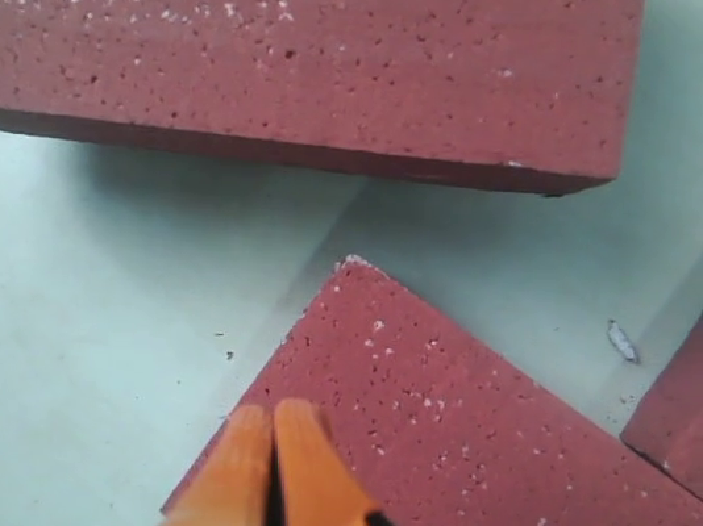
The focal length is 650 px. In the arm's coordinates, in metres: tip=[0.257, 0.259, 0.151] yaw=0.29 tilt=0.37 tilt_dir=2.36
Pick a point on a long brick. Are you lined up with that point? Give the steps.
Long brick: pixel (257, 71)
Where the gripper would land: (329, 359)
Offset right in the picture ≈ -0.018 m
Offset up in the picture ≈ 0.089 m
Picture right, in the arm's axes = (cos(yaw), sin(yaw)) = (cos(0.29), sin(0.29)) = (0.958, 0.286)
Picture up, in the arm's axes = (-sin(yaw), cos(yaw)) = (-0.286, 0.958)
Move = offset right × picture right + offset up × picture up = -0.018 × (0.958, 0.286) + 0.089 × (-0.286, 0.958) = (-0.043, 0.080) m
Goal = tip + move = (0.257, 0.259) + (-0.043, 0.080) = (0.214, 0.339) m
Length of the move = √((-0.043)² + 0.080²) = 0.091 m
Lined up (within 0.02 m)? 0.091 ≥ 0.02, so no
